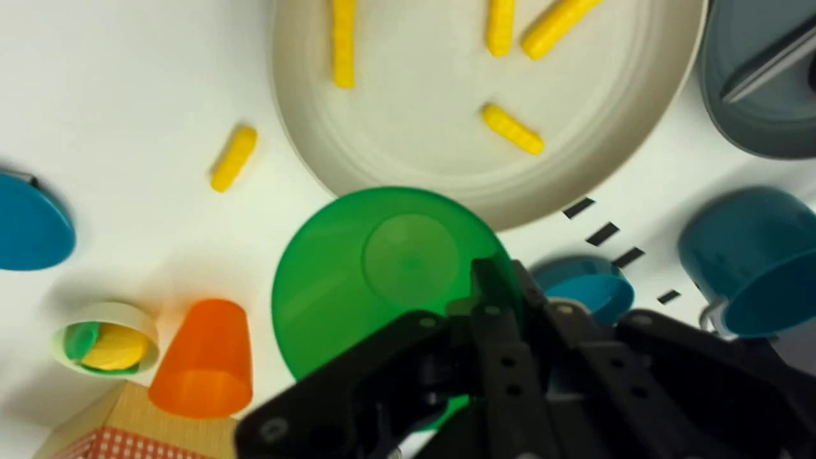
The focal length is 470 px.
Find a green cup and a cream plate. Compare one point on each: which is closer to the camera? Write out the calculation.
Green cup: pixel (344, 275), depth ≈ 17.7 cm
Cream plate: pixel (415, 127), depth ≈ 32.4 cm
Comparison: 17.7 < 32.4
Closer to the camera: green cup
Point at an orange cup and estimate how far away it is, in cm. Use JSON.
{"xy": [204, 357], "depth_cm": 36.9}
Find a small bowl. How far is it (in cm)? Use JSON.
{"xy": [104, 338], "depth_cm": 38.6}
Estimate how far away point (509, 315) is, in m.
0.12
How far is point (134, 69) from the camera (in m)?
0.28
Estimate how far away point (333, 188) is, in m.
0.31
